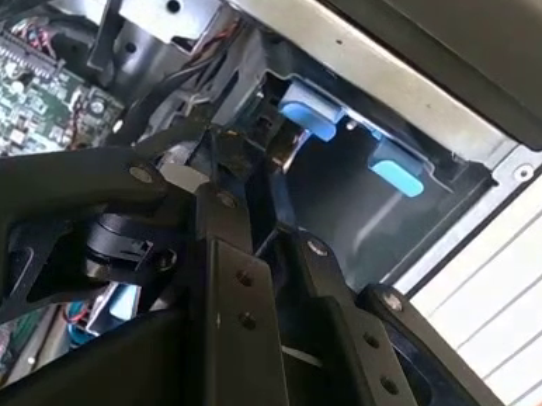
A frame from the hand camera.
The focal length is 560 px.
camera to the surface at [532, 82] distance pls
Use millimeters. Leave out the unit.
135
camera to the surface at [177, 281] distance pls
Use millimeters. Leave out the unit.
95
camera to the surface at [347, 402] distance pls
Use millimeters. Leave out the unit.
82
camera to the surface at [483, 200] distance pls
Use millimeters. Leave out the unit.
154
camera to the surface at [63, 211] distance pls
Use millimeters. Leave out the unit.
89
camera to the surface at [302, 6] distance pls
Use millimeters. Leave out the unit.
124
